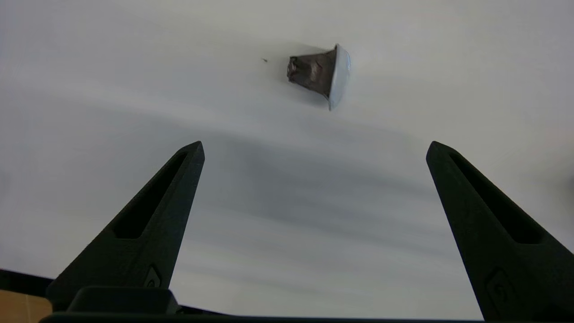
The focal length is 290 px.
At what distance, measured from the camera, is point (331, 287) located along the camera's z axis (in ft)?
0.740

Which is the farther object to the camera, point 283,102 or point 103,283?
point 283,102

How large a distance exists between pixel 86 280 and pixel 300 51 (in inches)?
5.35

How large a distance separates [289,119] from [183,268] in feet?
0.464

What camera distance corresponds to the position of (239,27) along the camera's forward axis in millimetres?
152

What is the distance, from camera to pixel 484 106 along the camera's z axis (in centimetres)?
17.0

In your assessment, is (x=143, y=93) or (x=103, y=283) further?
(x=143, y=93)

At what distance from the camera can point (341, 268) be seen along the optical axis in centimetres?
22.0

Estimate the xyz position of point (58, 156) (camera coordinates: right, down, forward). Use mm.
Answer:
(-149, -5, 186)

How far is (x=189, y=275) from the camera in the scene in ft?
0.725

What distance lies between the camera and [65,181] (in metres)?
0.193

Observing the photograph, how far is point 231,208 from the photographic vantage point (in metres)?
0.200

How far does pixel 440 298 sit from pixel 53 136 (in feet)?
0.987

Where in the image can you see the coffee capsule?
[319, 74]

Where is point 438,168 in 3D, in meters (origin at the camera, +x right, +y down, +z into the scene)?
(0.059, 0.002, 0.112)

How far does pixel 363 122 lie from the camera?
172mm

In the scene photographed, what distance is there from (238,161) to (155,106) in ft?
0.191
